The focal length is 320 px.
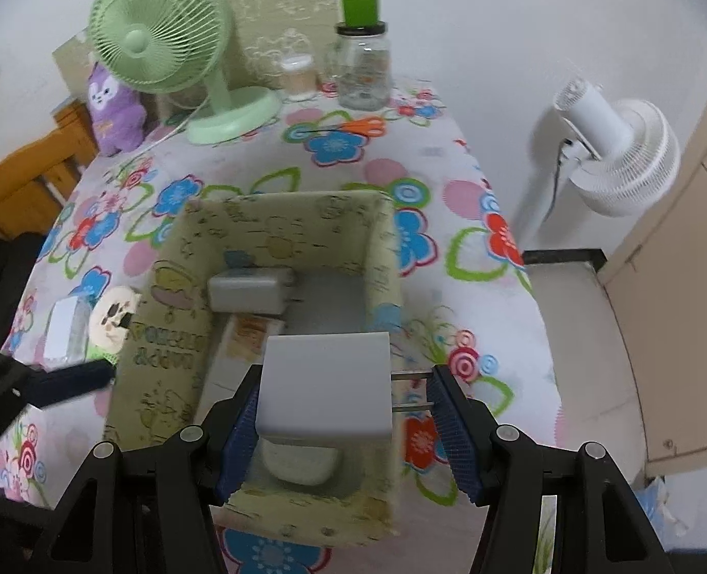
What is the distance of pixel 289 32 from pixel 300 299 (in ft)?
1.635

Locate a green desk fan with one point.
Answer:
(161, 37)

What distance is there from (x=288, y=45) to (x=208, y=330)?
20.56 inches

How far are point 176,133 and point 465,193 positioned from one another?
505mm

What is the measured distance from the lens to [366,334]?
0.361 feet

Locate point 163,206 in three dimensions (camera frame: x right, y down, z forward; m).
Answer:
(-0.255, -0.109, 0.360)

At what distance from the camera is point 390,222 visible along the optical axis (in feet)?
0.603

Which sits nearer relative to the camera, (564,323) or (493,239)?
(493,239)

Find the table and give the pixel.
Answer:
[484,310]

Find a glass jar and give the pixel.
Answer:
(364, 67)

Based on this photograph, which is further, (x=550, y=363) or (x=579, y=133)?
(x=579, y=133)

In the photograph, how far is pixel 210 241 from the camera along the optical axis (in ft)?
0.770

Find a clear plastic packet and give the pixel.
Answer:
(64,333)

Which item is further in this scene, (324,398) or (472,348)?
(472,348)

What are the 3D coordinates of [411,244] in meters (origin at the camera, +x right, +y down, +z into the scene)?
(0.056, -0.041, 0.301)

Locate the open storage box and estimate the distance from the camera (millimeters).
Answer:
(171, 320), 191 millimeters

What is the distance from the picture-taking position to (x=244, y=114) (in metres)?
0.431

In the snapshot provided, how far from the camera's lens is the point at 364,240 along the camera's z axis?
223 mm

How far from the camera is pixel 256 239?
233mm

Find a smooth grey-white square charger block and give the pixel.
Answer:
(326,384)

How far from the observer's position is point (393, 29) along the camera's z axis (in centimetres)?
43.0

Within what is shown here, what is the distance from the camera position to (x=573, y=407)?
850mm

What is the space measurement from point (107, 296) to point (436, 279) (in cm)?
34.6
